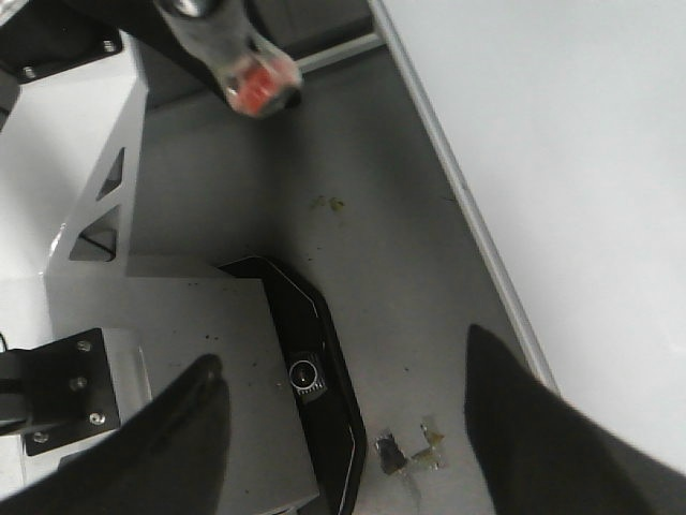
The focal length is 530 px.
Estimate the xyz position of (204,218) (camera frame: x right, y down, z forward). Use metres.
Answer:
(-0.311, -0.061, 1.212)

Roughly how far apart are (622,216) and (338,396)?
0.716 metres

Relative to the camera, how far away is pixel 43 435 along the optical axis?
13.91 inches

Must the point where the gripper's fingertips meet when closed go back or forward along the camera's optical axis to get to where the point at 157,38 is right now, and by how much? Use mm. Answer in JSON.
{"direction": "forward", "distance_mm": 79}

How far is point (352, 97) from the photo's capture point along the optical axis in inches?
49.06

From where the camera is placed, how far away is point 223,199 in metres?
1.218

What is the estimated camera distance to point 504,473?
9.3 centimetres

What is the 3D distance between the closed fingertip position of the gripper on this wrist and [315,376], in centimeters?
83.0

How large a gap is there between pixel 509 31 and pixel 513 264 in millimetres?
185

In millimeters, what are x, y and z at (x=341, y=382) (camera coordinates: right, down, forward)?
(3, 260, 1001)

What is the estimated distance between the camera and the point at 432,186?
3.861 ft

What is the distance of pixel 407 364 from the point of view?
1.085 metres

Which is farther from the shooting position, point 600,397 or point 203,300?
point 203,300

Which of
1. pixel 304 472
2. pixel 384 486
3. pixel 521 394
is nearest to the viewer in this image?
pixel 521 394

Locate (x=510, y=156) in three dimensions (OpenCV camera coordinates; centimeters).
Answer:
(13.9, -7.2, 43.0)

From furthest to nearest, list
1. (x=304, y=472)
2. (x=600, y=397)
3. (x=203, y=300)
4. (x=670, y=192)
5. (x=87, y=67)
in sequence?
(x=304, y=472) > (x=203, y=300) > (x=87, y=67) > (x=600, y=397) > (x=670, y=192)

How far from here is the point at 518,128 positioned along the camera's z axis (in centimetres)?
41.9

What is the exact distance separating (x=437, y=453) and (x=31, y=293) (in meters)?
0.813

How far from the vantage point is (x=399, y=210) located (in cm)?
117.1

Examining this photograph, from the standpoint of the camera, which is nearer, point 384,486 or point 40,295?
point 40,295

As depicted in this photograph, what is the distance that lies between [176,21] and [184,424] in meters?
0.141

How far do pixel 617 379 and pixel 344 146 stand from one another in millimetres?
922

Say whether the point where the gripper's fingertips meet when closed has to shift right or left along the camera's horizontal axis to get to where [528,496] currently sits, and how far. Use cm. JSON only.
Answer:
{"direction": "right", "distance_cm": 2.7}

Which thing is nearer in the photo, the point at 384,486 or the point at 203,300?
the point at 203,300

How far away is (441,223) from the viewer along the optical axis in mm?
1153

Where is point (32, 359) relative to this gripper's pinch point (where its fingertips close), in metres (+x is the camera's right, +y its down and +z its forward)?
(-0.197, 0.041, 0.220)

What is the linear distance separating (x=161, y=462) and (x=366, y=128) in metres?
1.191
